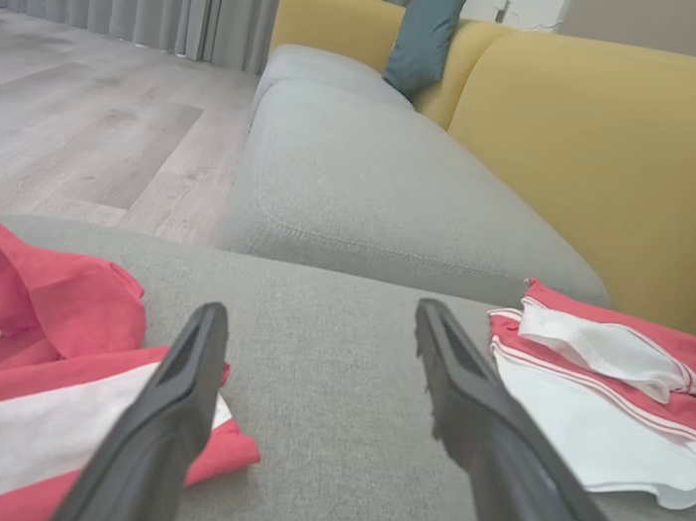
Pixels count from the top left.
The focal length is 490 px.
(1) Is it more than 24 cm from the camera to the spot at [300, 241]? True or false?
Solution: True
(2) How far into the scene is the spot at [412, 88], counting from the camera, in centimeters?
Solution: Somewhere near 187.2 cm.
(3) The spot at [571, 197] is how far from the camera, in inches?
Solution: That's 36.4 in.
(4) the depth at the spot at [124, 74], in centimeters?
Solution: That's 240.2 cm.
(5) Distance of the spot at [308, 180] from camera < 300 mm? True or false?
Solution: False
